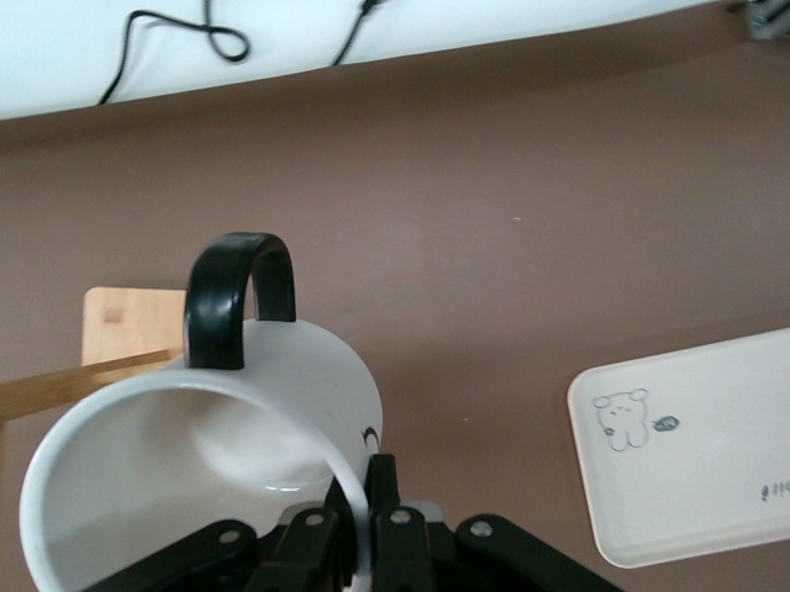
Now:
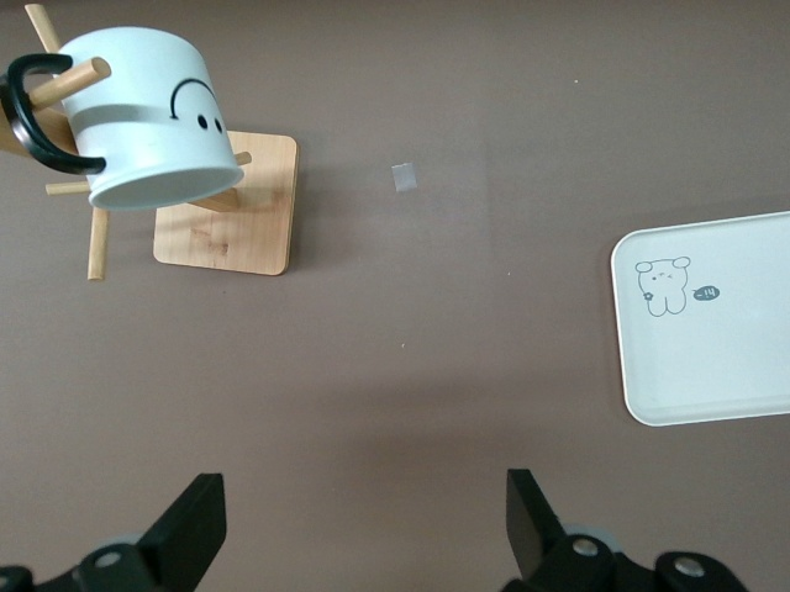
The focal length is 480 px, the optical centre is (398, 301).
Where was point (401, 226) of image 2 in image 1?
hidden
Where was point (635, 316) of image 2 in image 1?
[597, 452]
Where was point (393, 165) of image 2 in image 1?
[337, 316]
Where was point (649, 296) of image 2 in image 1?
[610, 431]
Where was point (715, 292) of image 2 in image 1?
[675, 423]
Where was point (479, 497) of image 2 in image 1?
out of view
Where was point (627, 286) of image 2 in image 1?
[587, 423]
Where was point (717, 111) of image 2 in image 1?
[659, 242]
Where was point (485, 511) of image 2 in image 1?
out of view
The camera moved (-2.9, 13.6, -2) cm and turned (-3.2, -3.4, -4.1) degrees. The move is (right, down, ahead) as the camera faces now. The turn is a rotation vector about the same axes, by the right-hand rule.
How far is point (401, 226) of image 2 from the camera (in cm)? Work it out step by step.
Match in image 1: hidden, so can't triangulate
Estimated depth ≈ 54.9 cm
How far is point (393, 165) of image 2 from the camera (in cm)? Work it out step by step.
Match in image 1: (337, 316)
Lens distortion: small
With the camera's turn undone = (337, 316) rotated by (3.2, 3.4, 4.1) degrees = (366, 286)
Disparity in y = 286 - 165 = 121 px
Pixels from centre = 286 - 301 = -15 px
Depth = (focal length * move down - pixels from centre * move ahead) / disparity = (480 * 13.6 - (-15) * (-2)) / 121 = (6528 - 30) / 121 = 6498 / 121 = 53.7 cm
